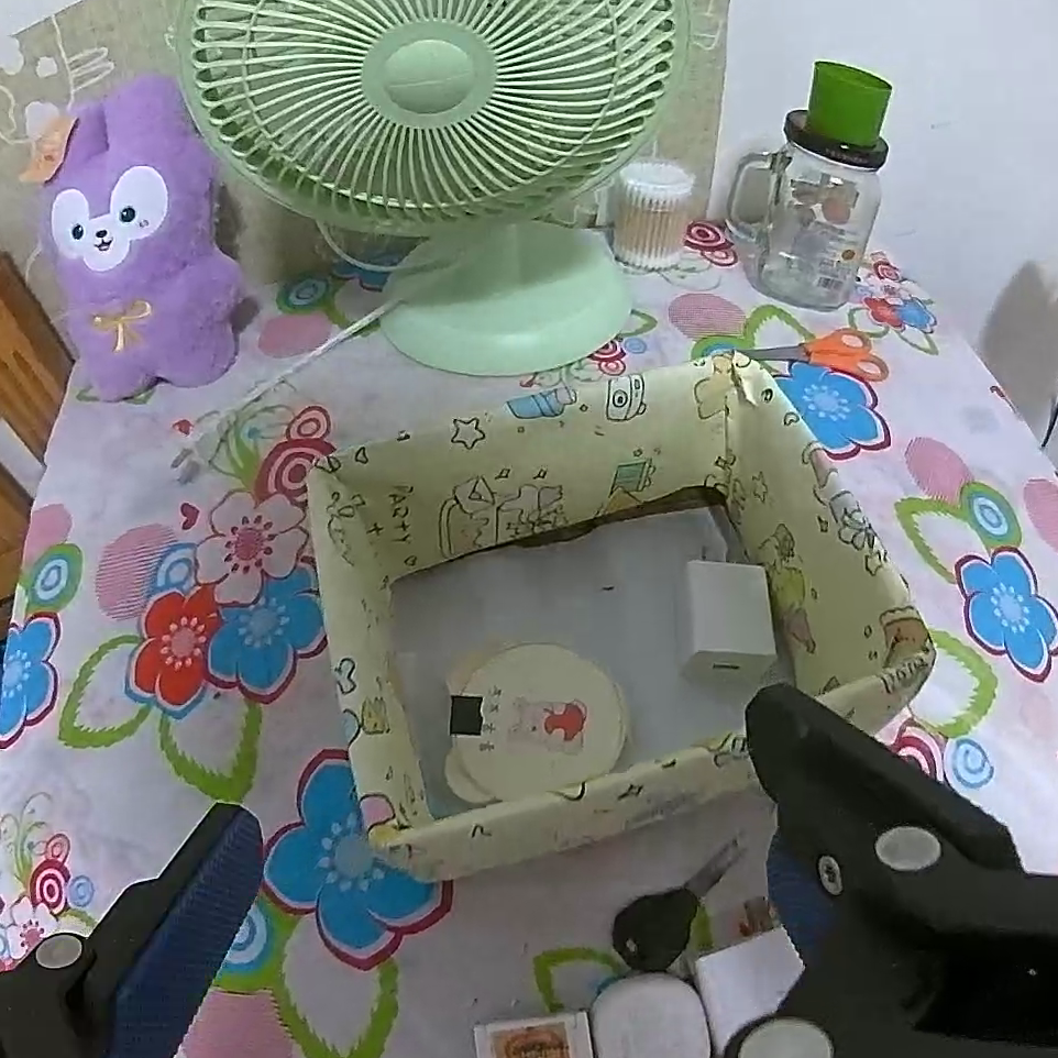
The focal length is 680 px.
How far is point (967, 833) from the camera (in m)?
0.056
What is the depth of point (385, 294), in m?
0.442
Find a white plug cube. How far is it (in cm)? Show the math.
Pixel: (726, 609)
Endpoints: (728, 562), (728, 675)
Size in the image = 675 - 562 = 113 px
True size ~ 5.1 cm
Depth = focal length * true size / size in the image = 680 * 5.1 / 113 = 30.7 cm
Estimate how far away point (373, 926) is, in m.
0.265
